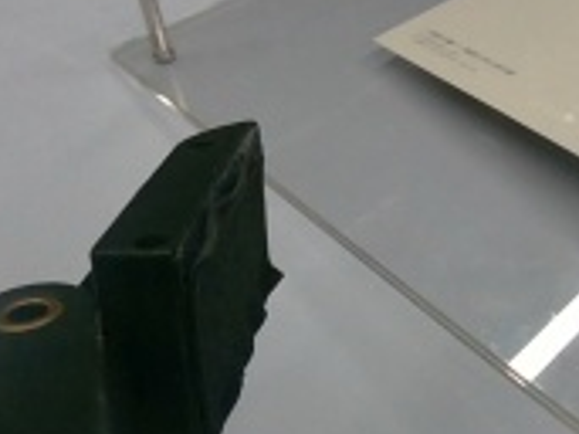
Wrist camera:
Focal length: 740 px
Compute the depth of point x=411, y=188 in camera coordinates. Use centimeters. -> Close to 22.6 centimeters.
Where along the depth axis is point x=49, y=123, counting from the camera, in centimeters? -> I'd say 26.2 centimeters.
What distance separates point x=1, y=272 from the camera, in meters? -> 0.220 meters, roughly.
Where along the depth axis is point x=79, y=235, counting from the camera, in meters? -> It's 0.227 meters away.
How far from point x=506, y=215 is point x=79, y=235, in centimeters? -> It's about 12.6 centimeters.
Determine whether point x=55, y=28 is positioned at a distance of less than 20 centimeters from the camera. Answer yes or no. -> No
